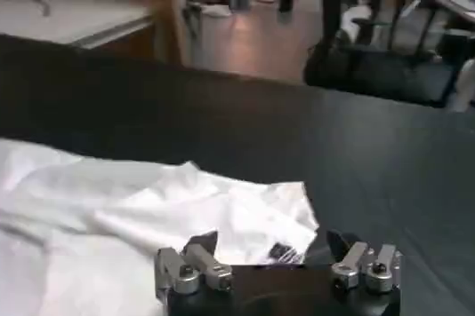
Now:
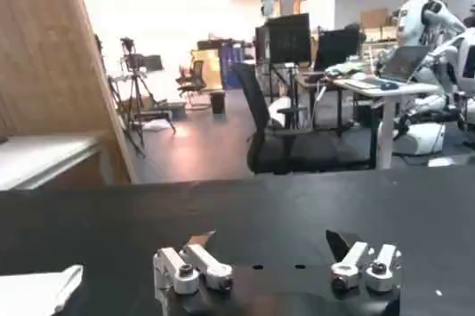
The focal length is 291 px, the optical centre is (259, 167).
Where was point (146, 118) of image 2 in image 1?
[208, 1]
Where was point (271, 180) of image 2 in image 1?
[329, 94]
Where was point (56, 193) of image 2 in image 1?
[107, 57]
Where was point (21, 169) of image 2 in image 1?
[78, 26]
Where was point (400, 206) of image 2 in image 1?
[472, 160]
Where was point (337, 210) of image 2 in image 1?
[395, 145]
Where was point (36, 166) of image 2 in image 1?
[92, 26]
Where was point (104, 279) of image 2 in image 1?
[140, 152]
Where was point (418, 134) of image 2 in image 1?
out of view
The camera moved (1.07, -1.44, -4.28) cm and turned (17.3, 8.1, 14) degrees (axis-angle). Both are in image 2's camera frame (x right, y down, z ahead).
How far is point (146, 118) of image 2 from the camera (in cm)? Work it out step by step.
In image 1: (208, 1)
Lens distortion: small
Corrected for the turn = (208, 1) rotated by (-17.3, -8.1, -14) degrees = (146, 118)
Disparity in x = 146 - 146 = 0 px, too small to triangulate
Depth ~ 503.3 cm
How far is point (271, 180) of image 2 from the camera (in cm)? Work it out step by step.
In image 1: (329, 94)
Lens distortion: small
Corrected for the turn = (329, 94) rotated by (-17.3, -8.1, -14) degrees = (277, 174)
Disparity in x = 277 - 271 = 6 px, too small to triangulate
Depth ~ 63.8 cm
